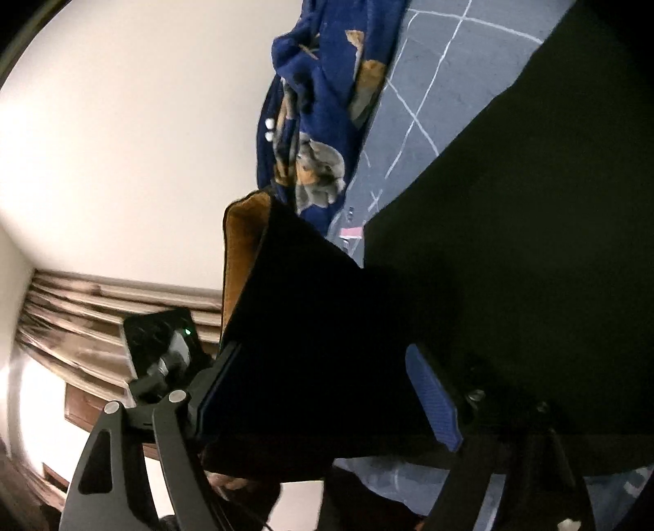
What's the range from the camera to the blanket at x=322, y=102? 0.312 metres
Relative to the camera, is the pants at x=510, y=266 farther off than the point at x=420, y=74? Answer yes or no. no
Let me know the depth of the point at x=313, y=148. 0.393 metres
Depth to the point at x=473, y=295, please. 0.123 metres
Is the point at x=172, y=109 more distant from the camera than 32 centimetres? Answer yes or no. yes
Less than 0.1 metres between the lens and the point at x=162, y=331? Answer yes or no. no
